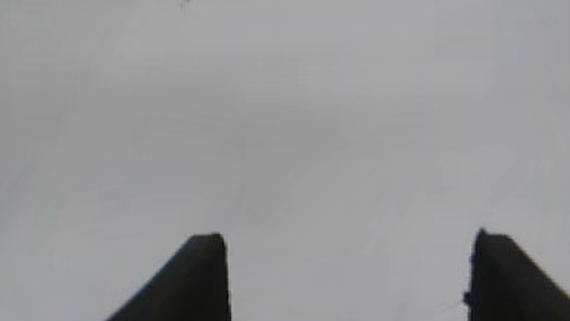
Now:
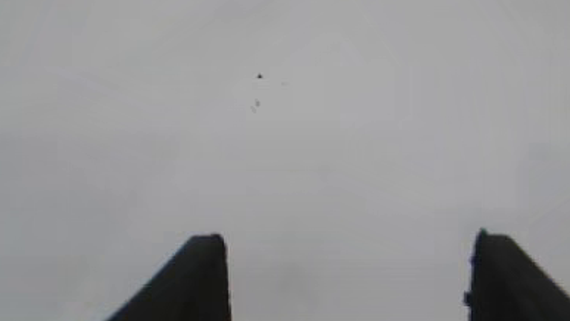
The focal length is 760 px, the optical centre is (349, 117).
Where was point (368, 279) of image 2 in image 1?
[330, 193]
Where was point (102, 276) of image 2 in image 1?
[42, 207]
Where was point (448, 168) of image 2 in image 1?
[410, 61]
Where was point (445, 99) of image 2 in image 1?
out of view
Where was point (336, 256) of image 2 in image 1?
[293, 171]
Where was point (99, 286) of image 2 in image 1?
[40, 219]
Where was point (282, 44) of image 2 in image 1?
out of view
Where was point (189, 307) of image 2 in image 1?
on the gripper
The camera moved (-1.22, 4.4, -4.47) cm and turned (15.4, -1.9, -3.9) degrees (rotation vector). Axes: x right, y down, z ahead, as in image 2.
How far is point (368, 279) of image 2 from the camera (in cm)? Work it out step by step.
Match in image 1: (330, 193)
Lens distortion: small
Without the rotation = (330, 193) rotated by (-15.4, 1.9, 3.9) degrees = (342, 409)
Shift in y = 409 - 279 = 130 px
Pixels from centre = 409 - 117 = 292 px
Depth = (focal length * move down - pixels from centre * move ahead) / shift = (760 * 4.4 - 292 * (-4.47)) / 130 = (3344 - (-1305.24)) / 130 = 4649.24 / 130 = 35.8 cm
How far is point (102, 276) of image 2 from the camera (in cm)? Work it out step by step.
Match in image 1: (42, 207)
Lens distortion: small
Without the rotation = (42, 207) rotated by (-15.4, 1.9, 3.9) degrees = (39, 401)
Shift in y = 401 - 276 = 125 px
Pixels from centre = 401 - 117 = 284 px
Depth = (focal length * move down - pixels from centre * move ahead) / shift = (760 * 4.4 - 284 * (-4.47)) / 125 = (3344 - (-1269.48)) / 125 = 4613.48 / 125 = 36.9 cm
